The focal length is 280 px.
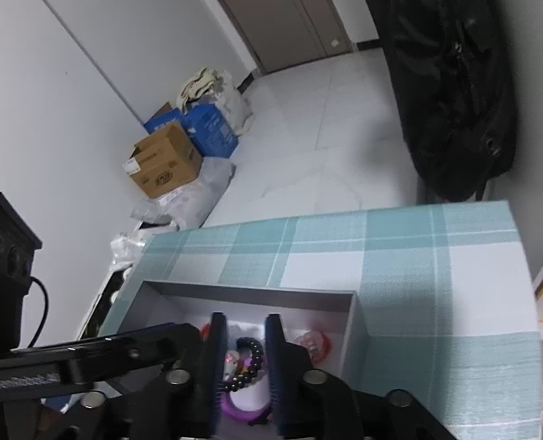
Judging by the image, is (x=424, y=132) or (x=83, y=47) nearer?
(x=424, y=132)

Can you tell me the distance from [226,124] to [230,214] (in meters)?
0.581

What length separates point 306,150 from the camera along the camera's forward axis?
1.178 m

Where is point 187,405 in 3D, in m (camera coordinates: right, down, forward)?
(-0.022, 0.050, 0.062)

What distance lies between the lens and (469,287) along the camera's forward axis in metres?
0.163

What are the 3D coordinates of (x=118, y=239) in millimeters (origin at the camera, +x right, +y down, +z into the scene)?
(-617, 67, 1020)

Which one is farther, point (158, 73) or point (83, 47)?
point (158, 73)

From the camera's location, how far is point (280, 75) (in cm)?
213.6

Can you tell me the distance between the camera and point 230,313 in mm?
217

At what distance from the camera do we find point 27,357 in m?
0.066

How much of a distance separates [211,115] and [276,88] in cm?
84.6

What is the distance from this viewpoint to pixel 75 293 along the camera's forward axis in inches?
34.40

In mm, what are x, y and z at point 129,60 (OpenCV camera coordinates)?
(-707, -865, 1163)

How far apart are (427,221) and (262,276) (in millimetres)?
159

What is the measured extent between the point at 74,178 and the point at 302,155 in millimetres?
945

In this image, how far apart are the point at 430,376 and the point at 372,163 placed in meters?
0.915

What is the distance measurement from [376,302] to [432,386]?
0.252 ft

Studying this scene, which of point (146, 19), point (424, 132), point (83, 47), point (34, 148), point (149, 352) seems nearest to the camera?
point (149, 352)

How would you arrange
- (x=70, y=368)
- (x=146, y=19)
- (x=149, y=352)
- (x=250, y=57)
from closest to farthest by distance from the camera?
(x=70, y=368) < (x=149, y=352) < (x=146, y=19) < (x=250, y=57)

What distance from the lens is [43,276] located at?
30.03 inches

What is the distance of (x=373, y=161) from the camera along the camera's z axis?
3.162 ft

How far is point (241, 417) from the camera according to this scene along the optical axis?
0.156 metres

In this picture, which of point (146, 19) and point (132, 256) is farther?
point (146, 19)
